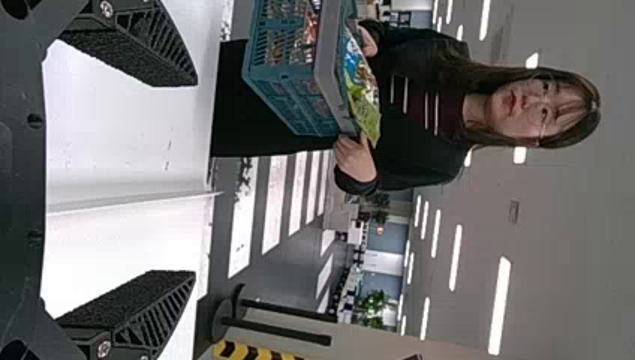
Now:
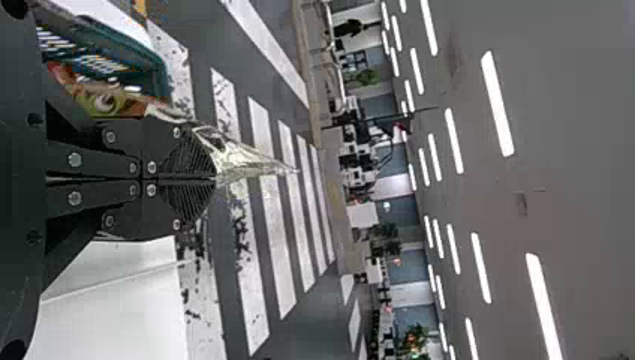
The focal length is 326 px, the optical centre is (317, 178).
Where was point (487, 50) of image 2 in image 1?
[536, 51]
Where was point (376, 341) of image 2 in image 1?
[339, 294]
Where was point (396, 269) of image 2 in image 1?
[376, 236]
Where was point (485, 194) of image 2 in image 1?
[483, 193]
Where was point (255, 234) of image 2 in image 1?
[257, 172]
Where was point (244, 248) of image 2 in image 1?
[245, 182]
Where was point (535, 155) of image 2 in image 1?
[543, 171]
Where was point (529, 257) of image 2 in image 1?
[503, 261]
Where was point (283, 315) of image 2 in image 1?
[265, 251]
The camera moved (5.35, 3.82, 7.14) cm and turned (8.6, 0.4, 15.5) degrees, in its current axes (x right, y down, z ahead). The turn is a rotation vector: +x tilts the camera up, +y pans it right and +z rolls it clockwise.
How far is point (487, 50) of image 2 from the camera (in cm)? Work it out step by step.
In image 1: (536, 51)
Lens distortion: small
With the camera's turn undone = (536, 51) rotated by (-8.6, -0.4, -15.5) degrees = (488, 55)
Disparity in y = 55 − 50 = 5 px, too small to triangulate
Estimated depth ≈ 399.7 cm
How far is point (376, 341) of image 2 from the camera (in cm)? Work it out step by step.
In image 1: (339, 294)
Lens distortion: small
With the camera's turn undone = (339, 294) rotated by (-8.6, -0.4, -15.5) degrees = (377, 341)
Disparity in x = 377 − 376 = 1 px, too small to triangulate
Estimated depth ≈ 927.5 cm
